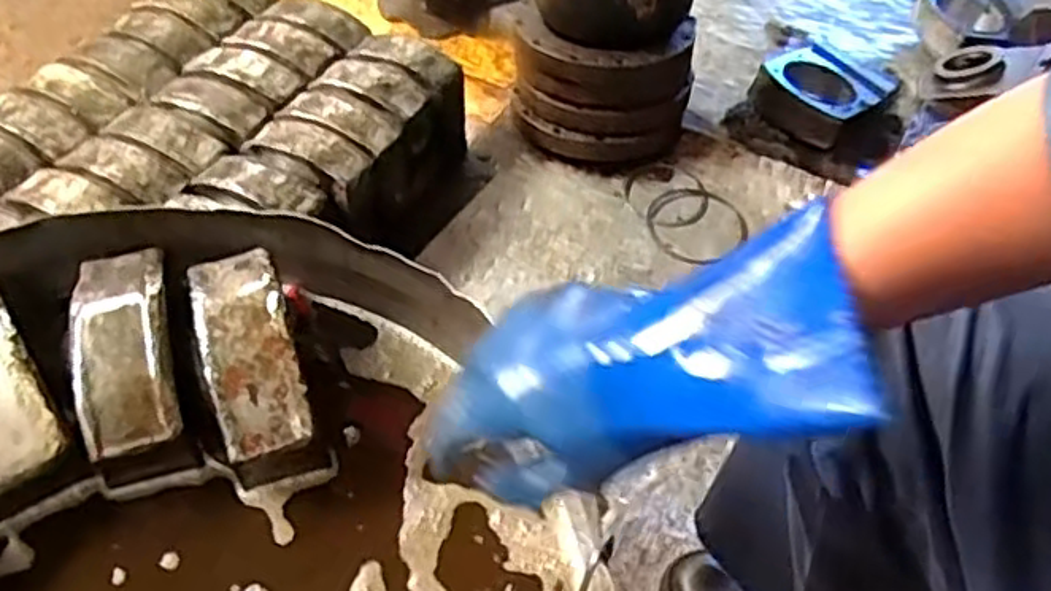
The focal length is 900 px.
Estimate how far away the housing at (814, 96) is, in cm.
139.2
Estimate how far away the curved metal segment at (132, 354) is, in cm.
61.7
